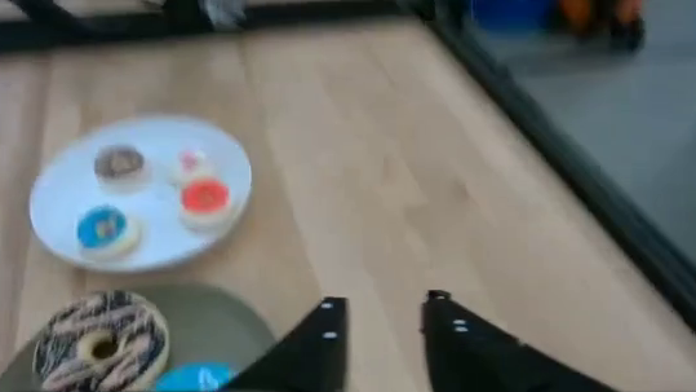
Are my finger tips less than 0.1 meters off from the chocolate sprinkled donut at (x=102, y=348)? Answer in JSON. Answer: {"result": false}
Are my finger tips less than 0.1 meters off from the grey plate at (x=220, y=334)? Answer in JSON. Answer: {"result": false}
